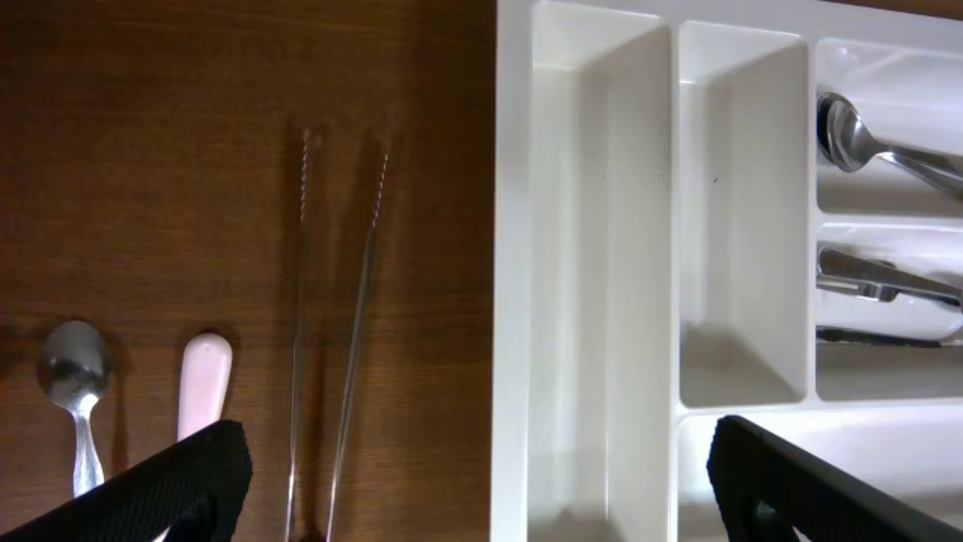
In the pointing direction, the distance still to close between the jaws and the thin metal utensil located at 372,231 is 6.8 inches.
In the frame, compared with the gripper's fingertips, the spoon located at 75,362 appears higher.
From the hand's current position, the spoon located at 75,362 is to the left.
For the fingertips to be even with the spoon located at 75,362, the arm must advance 4.6 inches.
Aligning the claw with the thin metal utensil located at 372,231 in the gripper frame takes 2.3 inches to the left and 0.9 inches down.
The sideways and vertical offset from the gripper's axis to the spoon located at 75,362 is 7.6 inches to the left and 2.6 inches down.
